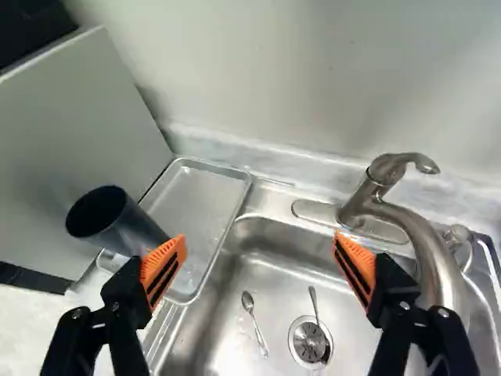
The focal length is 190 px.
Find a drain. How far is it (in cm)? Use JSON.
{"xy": [310, 340], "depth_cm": 47.8}
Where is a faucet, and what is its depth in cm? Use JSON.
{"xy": [442, 285], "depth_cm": 17.5}
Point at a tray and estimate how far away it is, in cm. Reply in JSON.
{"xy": [196, 199], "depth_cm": 48.0}
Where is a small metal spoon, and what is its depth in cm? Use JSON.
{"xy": [247, 301], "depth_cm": 52.0}
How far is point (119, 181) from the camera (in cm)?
37.9
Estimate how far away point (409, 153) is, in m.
0.259
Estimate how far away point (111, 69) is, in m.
0.311
